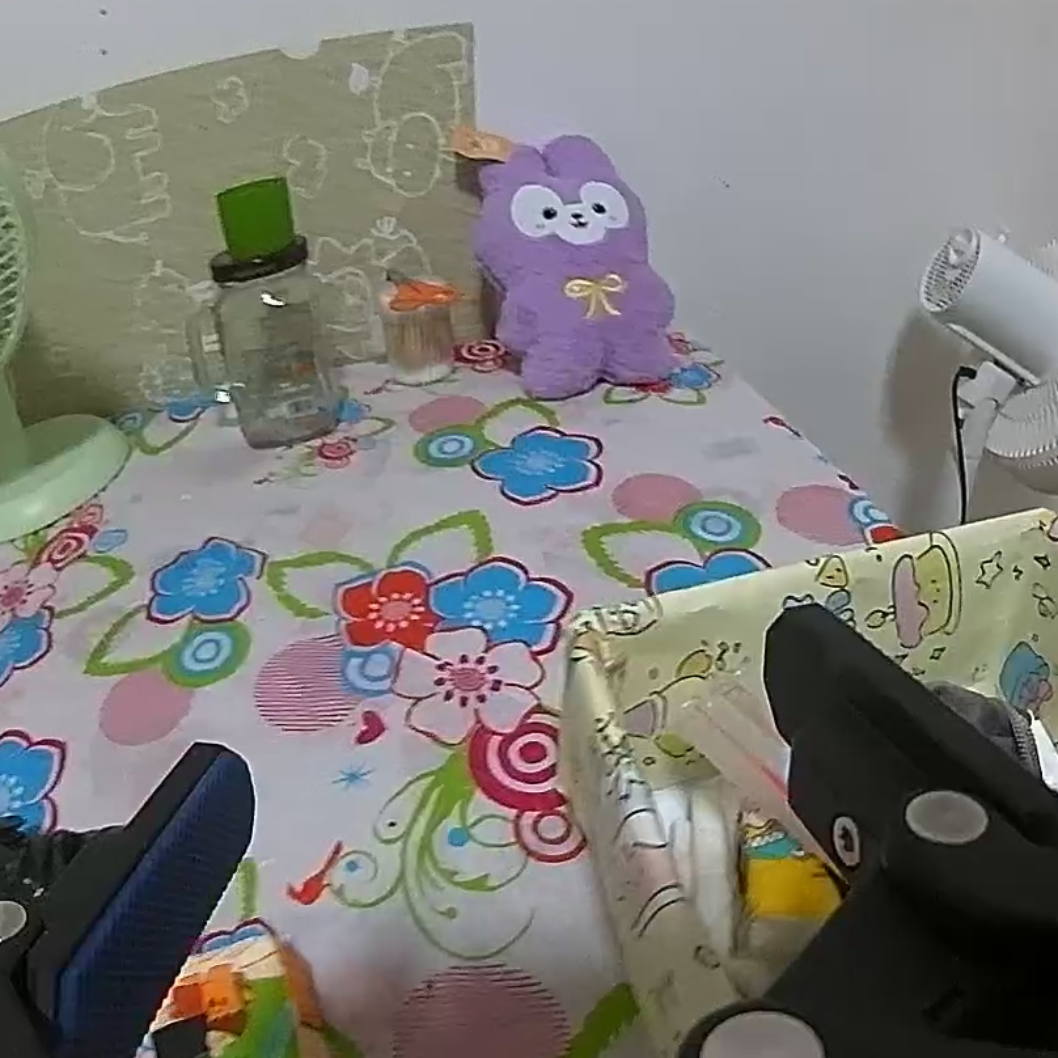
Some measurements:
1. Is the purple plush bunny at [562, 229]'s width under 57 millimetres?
no
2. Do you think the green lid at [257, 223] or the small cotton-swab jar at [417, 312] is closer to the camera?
Comparing the green lid at [257, 223] with the small cotton-swab jar at [417, 312], the nearer to the camera is the green lid.
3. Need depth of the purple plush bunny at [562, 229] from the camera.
From where the picture was taken, the purple plush bunny at [562, 229] is about 575 millimetres away.
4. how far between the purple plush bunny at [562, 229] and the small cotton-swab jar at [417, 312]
The segment joining the purple plush bunny at [562, 229] and the small cotton-swab jar at [417, 312] has a length of 126 millimetres.
